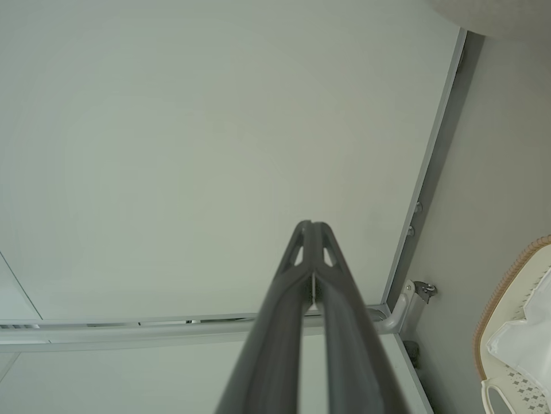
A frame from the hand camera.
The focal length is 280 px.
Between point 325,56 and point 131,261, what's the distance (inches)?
29.4 inches
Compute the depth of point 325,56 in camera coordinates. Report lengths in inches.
22.9 inches
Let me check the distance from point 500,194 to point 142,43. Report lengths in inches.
31.0 inches
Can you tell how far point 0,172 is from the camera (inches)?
27.2 inches
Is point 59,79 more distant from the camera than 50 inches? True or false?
false
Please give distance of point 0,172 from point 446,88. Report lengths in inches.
41.6 inches
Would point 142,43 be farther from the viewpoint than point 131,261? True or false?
false
